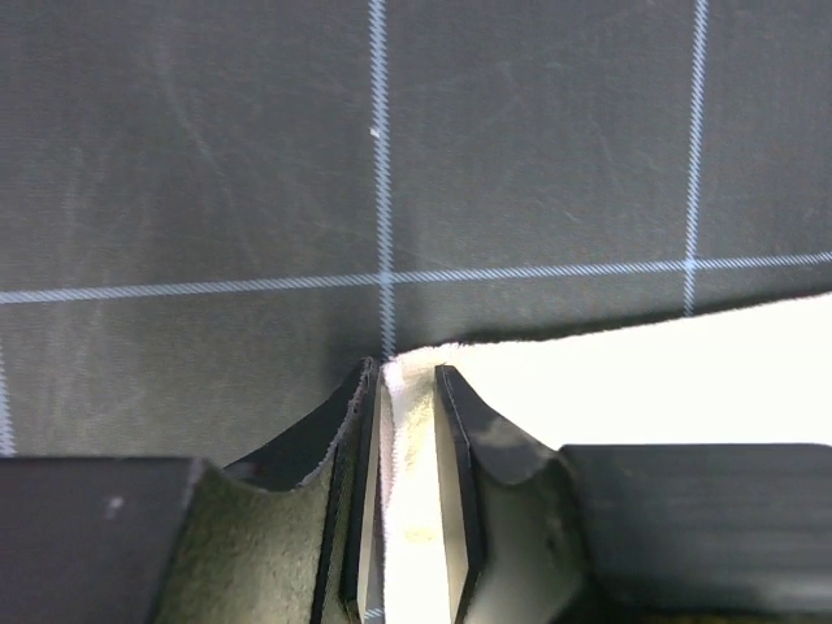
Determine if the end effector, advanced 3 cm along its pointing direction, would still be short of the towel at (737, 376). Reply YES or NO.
NO

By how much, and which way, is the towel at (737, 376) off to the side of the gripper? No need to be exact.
right by 0.12 m

